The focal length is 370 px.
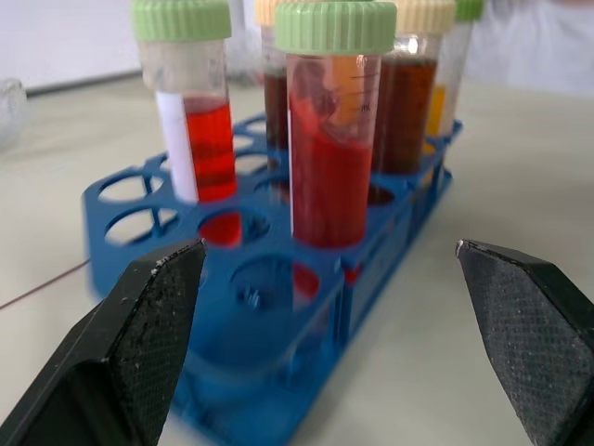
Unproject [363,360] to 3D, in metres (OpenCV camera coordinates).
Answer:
(0.026, 0.053, 0.144)

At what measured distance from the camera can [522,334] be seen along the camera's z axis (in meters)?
0.072

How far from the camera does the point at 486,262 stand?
3.33 inches

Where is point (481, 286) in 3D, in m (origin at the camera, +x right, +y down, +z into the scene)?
(0.044, 0.015, 0.087)

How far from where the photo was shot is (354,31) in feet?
0.321

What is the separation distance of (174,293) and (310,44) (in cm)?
7.5

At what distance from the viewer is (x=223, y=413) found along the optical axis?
121mm

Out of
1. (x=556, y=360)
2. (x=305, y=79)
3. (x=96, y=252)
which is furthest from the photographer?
(x=96, y=252)

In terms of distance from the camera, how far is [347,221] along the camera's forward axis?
13.1 centimetres

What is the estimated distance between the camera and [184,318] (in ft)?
0.270

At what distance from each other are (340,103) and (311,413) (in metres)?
0.103

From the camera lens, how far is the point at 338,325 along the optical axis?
14.1 cm

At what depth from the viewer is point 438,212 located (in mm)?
238

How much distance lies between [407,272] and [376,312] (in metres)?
0.034

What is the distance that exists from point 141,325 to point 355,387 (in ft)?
0.313

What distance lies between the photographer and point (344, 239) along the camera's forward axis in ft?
0.438

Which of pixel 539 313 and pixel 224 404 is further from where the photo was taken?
pixel 224 404

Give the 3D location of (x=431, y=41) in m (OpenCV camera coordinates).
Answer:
(0.057, -0.078, 0.154)

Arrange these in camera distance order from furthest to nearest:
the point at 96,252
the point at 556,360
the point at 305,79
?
the point at 96,252 > the point at 305,79 > the point at 556,360

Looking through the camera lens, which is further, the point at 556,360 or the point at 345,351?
the point at 345,351

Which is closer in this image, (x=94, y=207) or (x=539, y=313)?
(x=539, y=313)

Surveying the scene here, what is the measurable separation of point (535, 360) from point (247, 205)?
117 millimetres

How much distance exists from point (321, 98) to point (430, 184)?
14.5 centimetres
